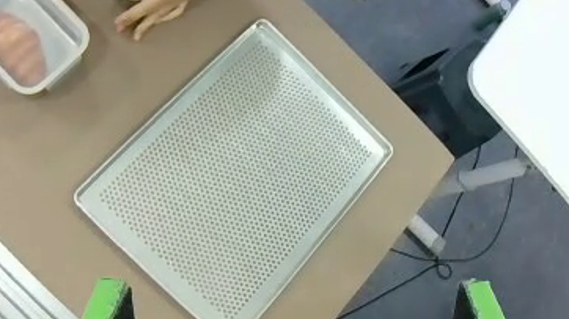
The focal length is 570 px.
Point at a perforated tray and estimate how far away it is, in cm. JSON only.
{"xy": [223, 192], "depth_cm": 81.7}
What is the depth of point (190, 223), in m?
0.79
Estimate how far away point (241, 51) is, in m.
0.88
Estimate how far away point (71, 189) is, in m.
0.75
